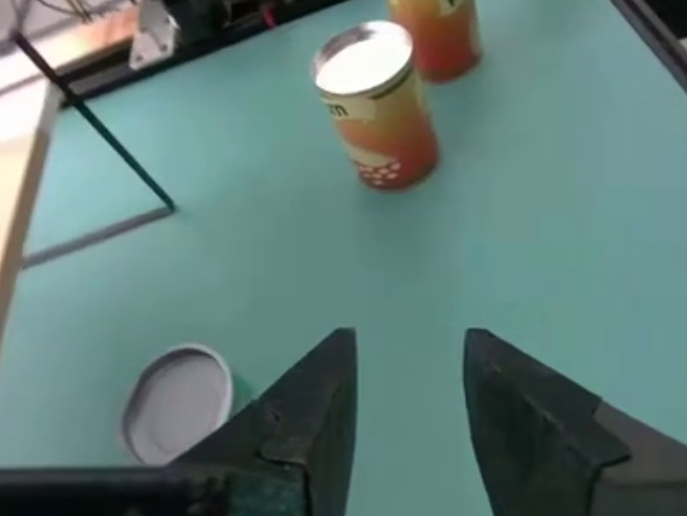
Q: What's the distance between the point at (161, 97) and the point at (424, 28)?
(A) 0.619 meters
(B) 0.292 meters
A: (B) 0.292 meters
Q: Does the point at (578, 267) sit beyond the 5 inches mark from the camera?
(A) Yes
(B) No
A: (A) Yes
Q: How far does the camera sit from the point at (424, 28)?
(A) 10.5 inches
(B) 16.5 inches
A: (B) 16.5 inches
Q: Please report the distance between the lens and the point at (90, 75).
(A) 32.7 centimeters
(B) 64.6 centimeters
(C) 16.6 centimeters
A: (B) 64.6 centimeters
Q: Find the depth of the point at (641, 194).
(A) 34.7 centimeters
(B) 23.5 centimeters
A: (A) 34.7 centimeters
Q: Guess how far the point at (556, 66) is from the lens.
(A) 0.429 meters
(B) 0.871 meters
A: (A) 0.429 meters
